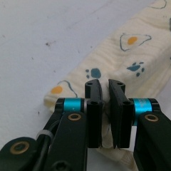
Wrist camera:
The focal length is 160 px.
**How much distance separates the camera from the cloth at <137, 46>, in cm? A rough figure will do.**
15 cm

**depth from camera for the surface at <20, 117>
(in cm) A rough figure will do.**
13 cm

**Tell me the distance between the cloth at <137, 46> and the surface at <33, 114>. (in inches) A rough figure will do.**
5 in

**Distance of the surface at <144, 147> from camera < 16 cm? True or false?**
True

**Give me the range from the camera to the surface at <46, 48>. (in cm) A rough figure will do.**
18 cm

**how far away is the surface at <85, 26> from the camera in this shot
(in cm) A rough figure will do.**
21 cm

